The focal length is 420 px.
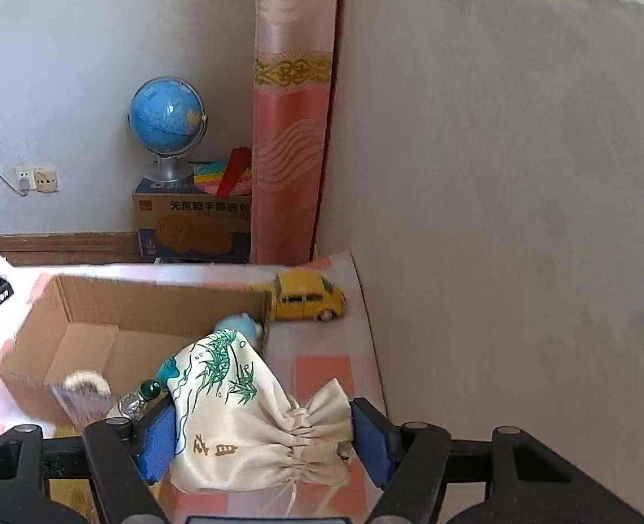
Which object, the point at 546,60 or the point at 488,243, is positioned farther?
the point at 488,243

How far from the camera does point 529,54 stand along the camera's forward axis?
178mm

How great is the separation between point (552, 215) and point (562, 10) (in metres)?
0.098

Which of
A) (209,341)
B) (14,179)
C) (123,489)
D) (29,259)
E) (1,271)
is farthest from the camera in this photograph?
(29,259)

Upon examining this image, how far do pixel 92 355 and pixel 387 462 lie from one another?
1.220 ft

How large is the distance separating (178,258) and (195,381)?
1.088m

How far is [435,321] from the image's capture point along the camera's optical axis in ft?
0.972

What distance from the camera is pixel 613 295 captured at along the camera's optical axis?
0.129m

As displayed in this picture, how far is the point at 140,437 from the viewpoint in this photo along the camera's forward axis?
8.6 centimetres

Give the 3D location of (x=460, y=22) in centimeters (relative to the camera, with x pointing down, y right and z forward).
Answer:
(-16.8, 10.1, 24.9)

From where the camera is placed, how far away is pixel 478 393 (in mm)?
223

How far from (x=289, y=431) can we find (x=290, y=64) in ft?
2.363

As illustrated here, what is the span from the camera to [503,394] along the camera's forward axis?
19.8 centimetres

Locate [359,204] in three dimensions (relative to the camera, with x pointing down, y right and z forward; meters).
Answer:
(-0.077, 0.051, 0.561)

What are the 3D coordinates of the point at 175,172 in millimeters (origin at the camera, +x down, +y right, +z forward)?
(-258, -402, 1106)

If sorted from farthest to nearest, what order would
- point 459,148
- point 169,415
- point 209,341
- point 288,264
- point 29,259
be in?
point 29,259, point 288,264, point 459,148, point 209,341, point 169,415

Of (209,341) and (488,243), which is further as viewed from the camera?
(488,243)

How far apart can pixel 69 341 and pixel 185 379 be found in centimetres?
33.9

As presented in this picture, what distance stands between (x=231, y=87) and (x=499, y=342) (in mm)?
1106

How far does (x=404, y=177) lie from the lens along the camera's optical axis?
38.1 cm

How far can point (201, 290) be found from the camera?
1.255ft

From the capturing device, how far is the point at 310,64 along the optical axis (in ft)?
2.383

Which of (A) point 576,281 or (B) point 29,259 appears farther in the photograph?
(B) point 29,259
